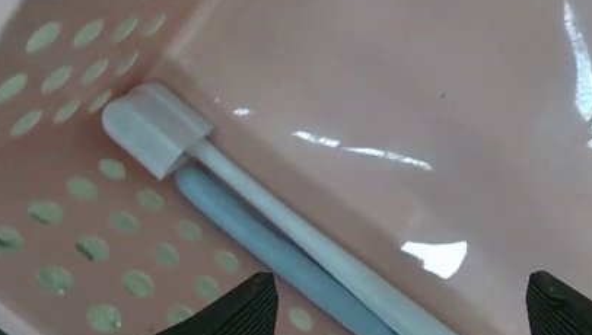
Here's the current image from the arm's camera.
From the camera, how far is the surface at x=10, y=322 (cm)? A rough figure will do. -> Around 15 cm.
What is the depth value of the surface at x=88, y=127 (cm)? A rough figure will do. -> 20 cm from the camera.
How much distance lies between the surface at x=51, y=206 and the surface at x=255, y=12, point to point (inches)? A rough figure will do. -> Roughly 3 in.
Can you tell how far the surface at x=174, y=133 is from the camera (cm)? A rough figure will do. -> Around 20 cm.
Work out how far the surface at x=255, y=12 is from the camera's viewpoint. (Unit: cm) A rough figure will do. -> I'd say 20 cm.
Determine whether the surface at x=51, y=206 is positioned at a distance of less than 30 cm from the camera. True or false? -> true
